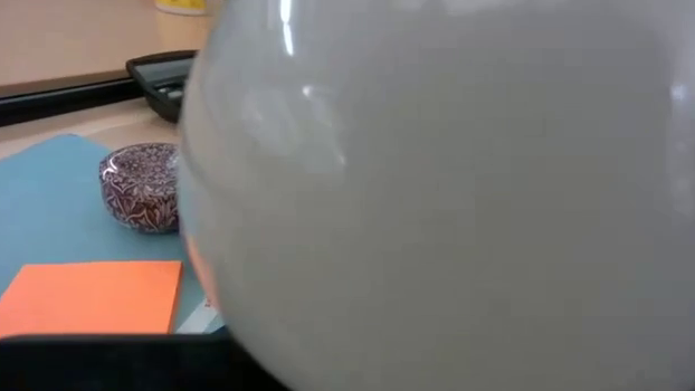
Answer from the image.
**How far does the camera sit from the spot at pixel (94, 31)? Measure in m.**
That's 0.589m.

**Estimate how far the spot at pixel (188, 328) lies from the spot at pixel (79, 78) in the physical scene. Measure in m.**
Roughly 0.386m in a straight line.

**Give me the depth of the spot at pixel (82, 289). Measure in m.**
0.180m from the camera.

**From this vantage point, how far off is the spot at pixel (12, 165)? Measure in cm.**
Looks like 26.1cm.

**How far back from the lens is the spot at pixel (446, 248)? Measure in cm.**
It's 5.2cm away.

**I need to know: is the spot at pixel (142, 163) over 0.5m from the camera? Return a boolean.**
false

